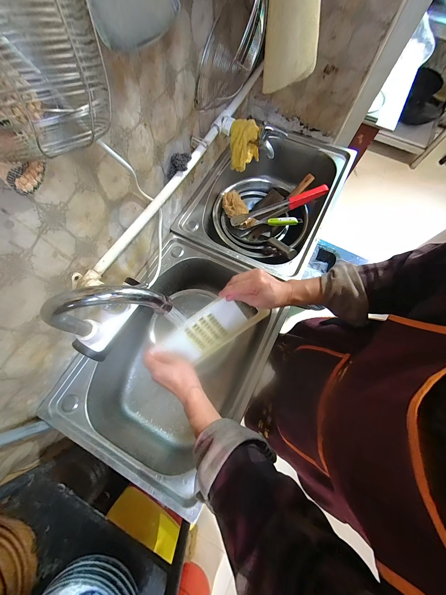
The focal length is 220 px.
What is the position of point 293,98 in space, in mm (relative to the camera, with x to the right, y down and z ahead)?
(234, -664, 728)

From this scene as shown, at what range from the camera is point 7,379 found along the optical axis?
1.178ft

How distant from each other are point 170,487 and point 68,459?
405 mm

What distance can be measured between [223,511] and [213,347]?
0.911ft

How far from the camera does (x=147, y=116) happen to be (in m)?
0.394

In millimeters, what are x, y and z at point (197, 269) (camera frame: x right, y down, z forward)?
(-79, -88, 679)

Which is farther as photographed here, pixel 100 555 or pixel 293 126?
pixel 293 126

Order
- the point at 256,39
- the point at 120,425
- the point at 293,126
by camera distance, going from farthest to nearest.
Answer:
1. the point at 293,126
2. the point at 120,425
3. the point at 256,39

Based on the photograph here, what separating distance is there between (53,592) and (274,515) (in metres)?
0.409

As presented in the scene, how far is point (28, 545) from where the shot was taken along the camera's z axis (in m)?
0.389

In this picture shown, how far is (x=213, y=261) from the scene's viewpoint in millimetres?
643

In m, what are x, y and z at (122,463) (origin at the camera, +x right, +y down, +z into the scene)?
(-0.207, 0.344, 0.450)

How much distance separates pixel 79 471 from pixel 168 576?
375mm

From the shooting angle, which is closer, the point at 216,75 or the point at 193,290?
the point at 216,75

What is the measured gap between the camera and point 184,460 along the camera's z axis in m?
0.547

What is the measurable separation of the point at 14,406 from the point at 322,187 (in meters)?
0.973

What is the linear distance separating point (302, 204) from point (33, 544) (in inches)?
41.73

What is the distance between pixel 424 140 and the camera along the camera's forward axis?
5.862 ft

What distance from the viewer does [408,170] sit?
5.895 ft

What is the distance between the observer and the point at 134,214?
47.6 cm

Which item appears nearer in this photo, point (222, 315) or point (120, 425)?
point (222, 315)

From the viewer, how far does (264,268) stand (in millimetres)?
609

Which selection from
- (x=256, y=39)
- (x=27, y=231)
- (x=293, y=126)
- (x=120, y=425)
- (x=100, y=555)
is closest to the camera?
(x=27, y=231)
